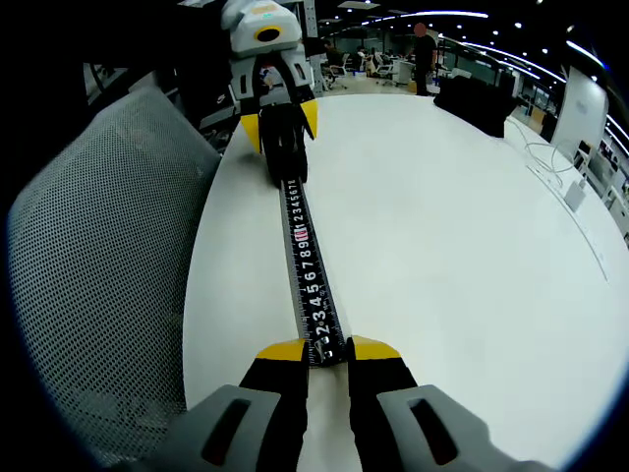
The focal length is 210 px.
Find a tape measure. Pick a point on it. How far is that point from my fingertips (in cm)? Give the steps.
Where the fingertips would meet: pixel (328, 337), depth ≈ 12.5 cm
Tape measure: pixel (313, 302), depth ≈ 13.8 cm
Ahead = object depth - fingertip depth = 13.8 - 12.5 = 1.3 cm
Right of the fingertips ≈ -1.0 cm
Down from the fingertips ≈ -2.0 cm
Distance = √(ahead² + right² + down²) = √(1.3² + (-1.0)² + (-2.0)²) = 2.6 cm
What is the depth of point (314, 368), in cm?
11.5
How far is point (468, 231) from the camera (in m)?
0.170
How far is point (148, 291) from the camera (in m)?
0.140
